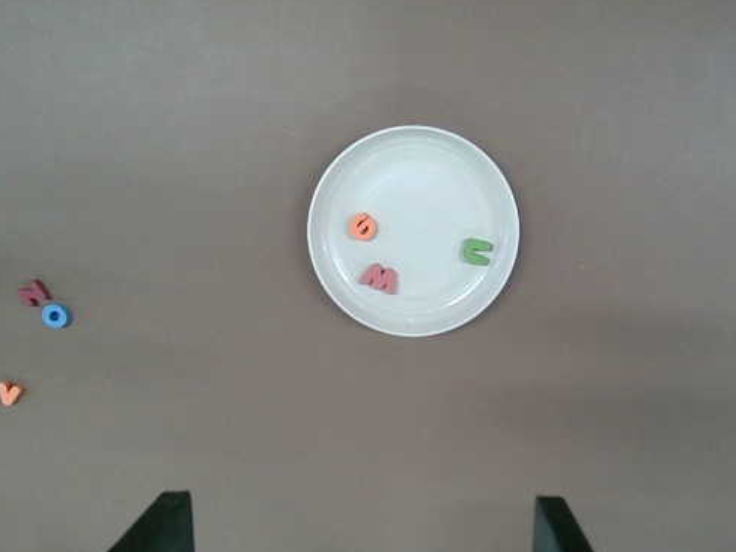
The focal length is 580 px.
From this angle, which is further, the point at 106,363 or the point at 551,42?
the point at 106,363

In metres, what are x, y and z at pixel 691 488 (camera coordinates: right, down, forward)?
(0.351, 0.230, 0.597)

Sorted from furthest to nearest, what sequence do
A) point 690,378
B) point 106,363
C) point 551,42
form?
point 106,363
point 690,378
point 551,42

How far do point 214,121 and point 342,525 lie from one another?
44.9cm

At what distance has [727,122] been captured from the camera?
525 millimetres

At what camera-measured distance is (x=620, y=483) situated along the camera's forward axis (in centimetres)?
60.4

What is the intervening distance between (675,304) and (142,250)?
1.764ft

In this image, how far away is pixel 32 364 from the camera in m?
0.638

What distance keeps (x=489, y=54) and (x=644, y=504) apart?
49.7 centimetres

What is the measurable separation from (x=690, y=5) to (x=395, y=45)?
26.8 centimetres

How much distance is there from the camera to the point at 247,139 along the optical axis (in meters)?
0.569

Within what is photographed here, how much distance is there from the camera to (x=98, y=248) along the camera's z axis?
0.605 metres

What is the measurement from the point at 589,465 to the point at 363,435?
245mm

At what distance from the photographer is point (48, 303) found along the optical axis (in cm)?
62.0

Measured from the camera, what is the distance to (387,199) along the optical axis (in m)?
0.562

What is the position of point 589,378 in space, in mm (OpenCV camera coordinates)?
(229, 106, 584)

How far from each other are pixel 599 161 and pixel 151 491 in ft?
1.938

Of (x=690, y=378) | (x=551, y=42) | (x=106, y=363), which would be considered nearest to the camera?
(x=551, y=42)

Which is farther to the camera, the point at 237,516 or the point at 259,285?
the point at 237,516

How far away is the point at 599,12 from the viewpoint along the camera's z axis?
518 mm

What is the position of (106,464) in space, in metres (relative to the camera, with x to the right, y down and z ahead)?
(-0.290, 0.209, 0.655)

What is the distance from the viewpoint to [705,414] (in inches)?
22.85

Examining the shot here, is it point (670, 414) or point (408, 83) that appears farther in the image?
point (670, 414)
